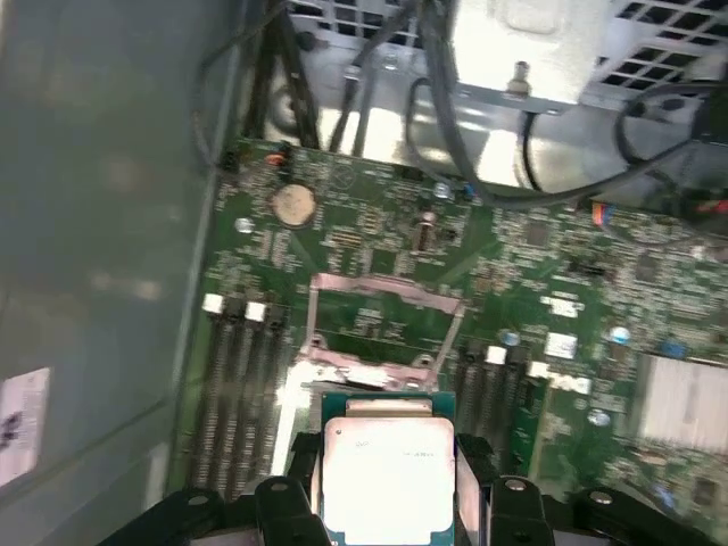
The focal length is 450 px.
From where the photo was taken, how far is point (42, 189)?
10.9 centimetres

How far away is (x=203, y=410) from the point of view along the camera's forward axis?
229 millimetres

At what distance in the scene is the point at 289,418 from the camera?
0.229m

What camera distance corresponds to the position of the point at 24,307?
0.113 metres

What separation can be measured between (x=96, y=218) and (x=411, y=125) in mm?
165

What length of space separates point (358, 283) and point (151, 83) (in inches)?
4.82

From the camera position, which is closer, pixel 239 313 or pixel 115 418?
pixel 115 418

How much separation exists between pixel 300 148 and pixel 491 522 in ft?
0.625

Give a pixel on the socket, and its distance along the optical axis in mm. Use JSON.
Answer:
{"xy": [387, 324], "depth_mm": 230}

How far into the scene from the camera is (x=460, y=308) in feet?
0.741

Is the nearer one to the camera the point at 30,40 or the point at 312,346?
the point at 30,40

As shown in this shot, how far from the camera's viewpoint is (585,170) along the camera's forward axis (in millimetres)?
242

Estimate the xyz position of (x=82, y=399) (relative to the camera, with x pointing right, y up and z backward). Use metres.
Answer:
(-0.094, -0.040, -0.148)

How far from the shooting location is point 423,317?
0.229 meters

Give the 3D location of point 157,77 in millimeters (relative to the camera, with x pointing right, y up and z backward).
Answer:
(-72, 70, -155)

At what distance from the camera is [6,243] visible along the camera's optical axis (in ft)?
0.336

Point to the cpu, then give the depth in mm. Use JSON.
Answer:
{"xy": [387, 479], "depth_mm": 145}

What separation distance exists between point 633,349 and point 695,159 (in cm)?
10.8
